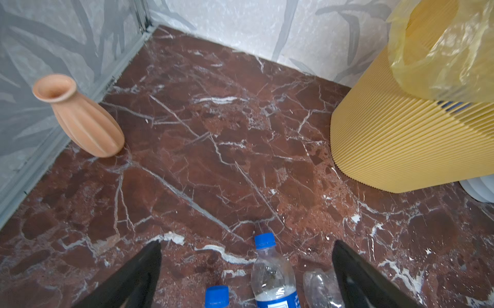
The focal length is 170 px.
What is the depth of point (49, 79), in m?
0.201
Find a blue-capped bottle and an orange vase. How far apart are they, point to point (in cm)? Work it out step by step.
Blue-capped bottle: at (273, 285), depth ≈ 22.1 cm
Orange vase: at (86, 122), depth ≈ 22.8 cm
Difference in the image plane ≈ 31.4 cm
Depth difference = 22.8 − 22.1 = 0.7 cm
Distance = √(difference in the image plane² + depth difference²) = √(31.4² + 0.7²) = 31.4 cm
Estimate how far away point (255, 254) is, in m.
0.280
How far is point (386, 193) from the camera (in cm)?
38.3
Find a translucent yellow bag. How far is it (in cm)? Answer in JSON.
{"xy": [441, 33], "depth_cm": 17.2}
